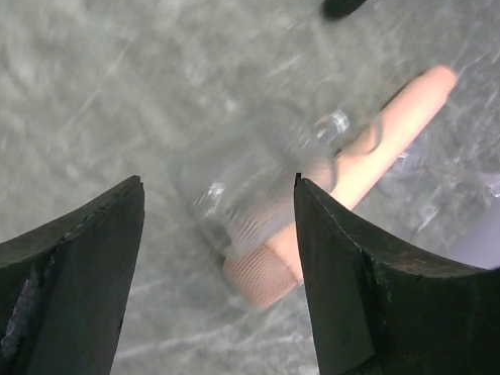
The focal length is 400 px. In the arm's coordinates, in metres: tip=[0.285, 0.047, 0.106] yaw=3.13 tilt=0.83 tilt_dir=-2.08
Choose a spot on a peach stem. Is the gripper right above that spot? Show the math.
Peach stem: at (364, 173)
Going straight down, the gripper lands at: (148, 145)
Offset right in the picture ≈ 0.141 m
Offset up in the picture ≈ -0.027 m
Picture right, in the arm's axes = (cos(yaw), sin(yaw)) = (cos(3.13), sin(3.13)) = (-1.000, 0.012)
Picture up, in the arm's axes = (-sin(yaw), cos(yaw)) = (-0.012, -1.000)
Move = offset right × picture right + offset up × picture up = 0.141 × (-1.000, 0.012) + (-0.027) × (-0.012, -1.000) = (-0.141, 0.029) m
Target = tip + move = (0.285, 0.047) + (-0.141, 0.029) = (0.144, 0.076) m
Distance to move = √((-0.141)² + 0.029²) = 0.144 m
Lined up (within 0.02 m)? 0.144 ≥ 0.02, so no
